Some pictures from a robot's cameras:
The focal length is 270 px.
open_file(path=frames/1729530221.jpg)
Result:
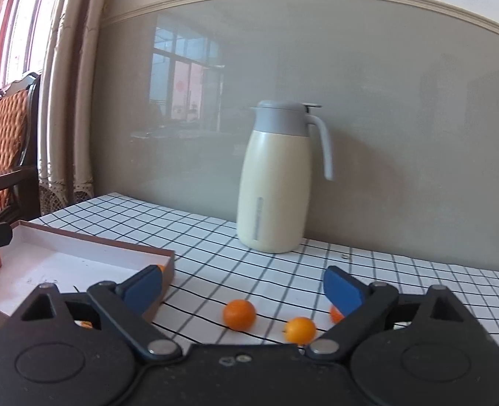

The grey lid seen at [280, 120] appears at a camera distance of 0.46 meters.
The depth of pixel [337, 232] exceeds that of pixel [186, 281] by 0.18 meters.
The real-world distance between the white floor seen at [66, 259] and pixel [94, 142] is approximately 0.52 meters.
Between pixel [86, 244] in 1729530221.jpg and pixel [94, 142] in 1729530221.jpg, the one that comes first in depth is pixel [86, 244] in 1729530221.jpg.
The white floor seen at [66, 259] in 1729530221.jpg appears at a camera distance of 0.39 meters.
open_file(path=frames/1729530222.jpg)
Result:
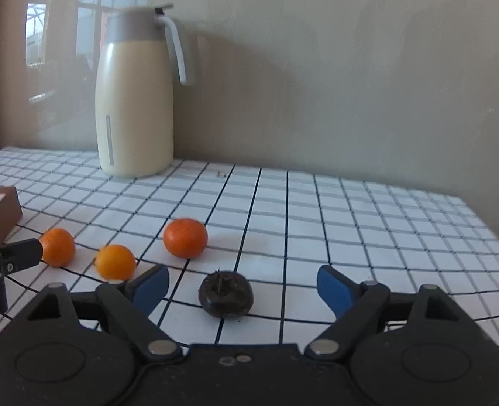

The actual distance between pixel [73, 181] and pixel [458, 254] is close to 0.61 meters.
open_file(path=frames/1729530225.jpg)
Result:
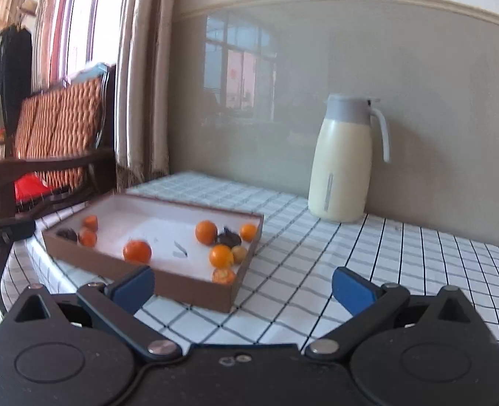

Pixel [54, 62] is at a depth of 1.52 meters.
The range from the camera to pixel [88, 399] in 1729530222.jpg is 0.04 meters.
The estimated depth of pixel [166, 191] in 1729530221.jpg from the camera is 0.72 meters.
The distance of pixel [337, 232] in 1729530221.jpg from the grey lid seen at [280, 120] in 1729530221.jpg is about 0.28 meters.
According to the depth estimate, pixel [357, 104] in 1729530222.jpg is 0.44 meters from the camera.
